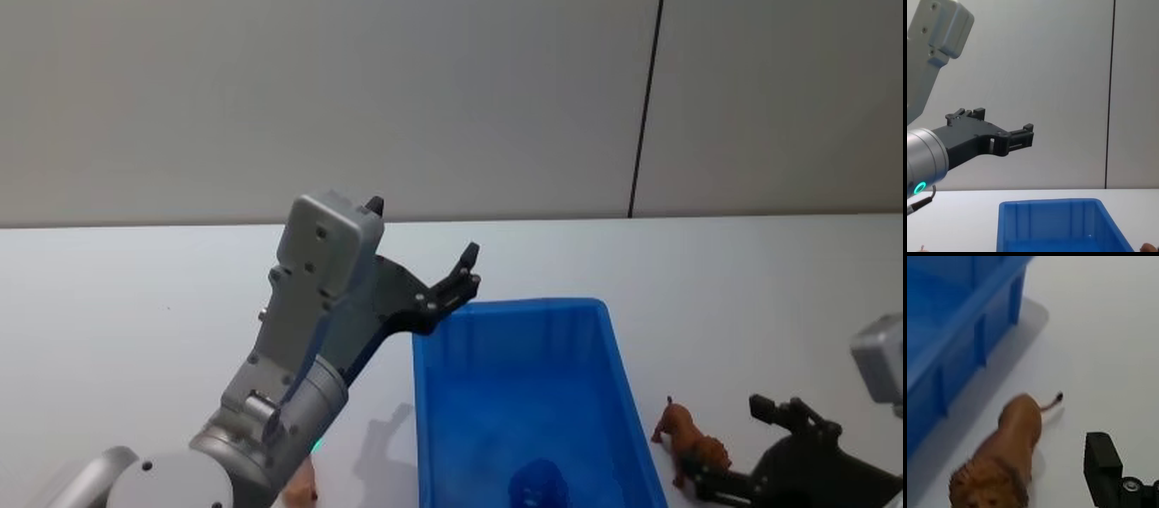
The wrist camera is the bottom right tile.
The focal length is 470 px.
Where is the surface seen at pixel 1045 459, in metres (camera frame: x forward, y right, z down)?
(0.282, 0.006, 0.044)

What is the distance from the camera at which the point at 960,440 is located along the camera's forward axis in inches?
11.13

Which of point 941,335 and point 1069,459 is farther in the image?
point 1069,459

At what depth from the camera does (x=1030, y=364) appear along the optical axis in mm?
327

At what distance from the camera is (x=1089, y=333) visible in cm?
35.4

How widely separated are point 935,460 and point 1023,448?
2.64 inches

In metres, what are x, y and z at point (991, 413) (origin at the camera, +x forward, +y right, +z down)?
(0.297, -0.026, 0.019)

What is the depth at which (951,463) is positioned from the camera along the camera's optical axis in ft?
0.89

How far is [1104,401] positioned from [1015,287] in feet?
0.31

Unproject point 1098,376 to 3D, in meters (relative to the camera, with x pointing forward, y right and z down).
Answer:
(0.328, 0.043, -0.004)

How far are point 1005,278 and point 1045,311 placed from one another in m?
0.09

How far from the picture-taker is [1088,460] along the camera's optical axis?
174 mm

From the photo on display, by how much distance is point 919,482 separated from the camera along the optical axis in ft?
0.86

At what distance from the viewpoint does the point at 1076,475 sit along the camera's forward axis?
27.9 centimetres

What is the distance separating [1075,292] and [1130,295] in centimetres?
4.4

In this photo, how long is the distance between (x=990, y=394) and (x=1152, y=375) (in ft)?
0.37

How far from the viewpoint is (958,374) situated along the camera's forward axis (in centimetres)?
28.6

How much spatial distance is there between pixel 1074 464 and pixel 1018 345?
0.10 m

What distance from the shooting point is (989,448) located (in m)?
0.22
